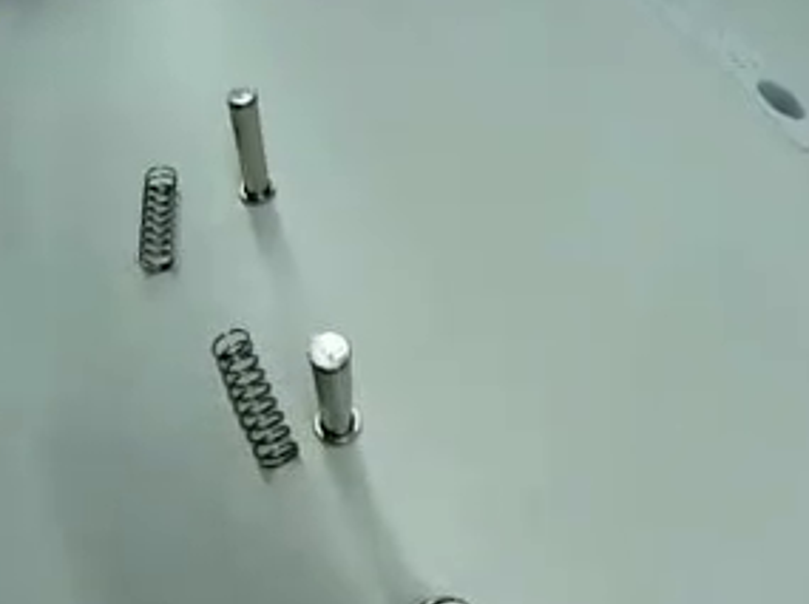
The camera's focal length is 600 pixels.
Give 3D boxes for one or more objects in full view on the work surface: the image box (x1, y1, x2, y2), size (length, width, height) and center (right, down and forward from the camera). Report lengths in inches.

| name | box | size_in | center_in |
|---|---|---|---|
| silver metal pin | [307, 332, 361, 445] | [0.6, 0.5, 2.3] | [-0.9, 1.2, 7.3] |
| silver metal pin | [227, 88, 275, 204] | [0.5, 0.5, 2.3] | [-2.5, -2.5, 9.5] |

